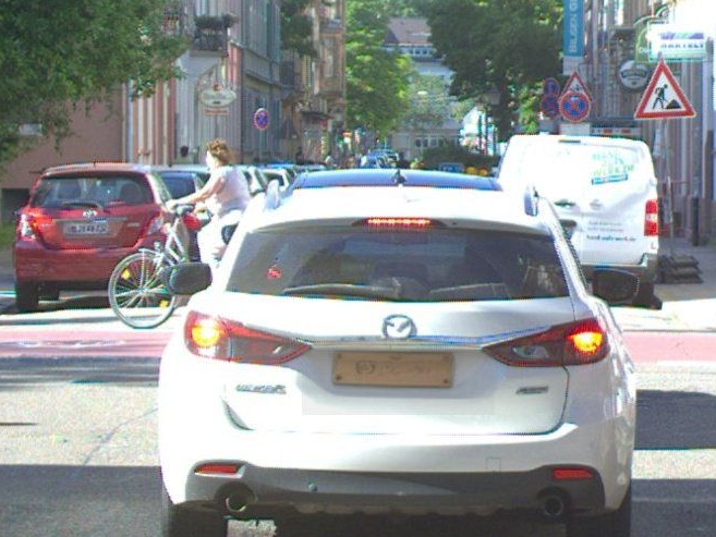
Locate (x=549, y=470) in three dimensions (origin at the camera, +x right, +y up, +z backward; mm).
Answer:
(698, -726, -13538)

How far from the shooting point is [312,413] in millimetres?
13683

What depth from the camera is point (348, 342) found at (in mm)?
13625

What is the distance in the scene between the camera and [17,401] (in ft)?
74.4

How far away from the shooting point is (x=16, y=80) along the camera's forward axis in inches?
2367

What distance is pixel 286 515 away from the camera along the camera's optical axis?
14258 mm

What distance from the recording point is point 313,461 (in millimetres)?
13603

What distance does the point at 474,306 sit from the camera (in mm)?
13662

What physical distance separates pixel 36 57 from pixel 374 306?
37984mm

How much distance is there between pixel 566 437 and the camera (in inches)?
538

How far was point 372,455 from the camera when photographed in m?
13.5

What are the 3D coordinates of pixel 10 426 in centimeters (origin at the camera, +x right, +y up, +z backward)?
(-195, -88, -2100)

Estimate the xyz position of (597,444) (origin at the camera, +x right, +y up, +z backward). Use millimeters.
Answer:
(877, -642, -13616)
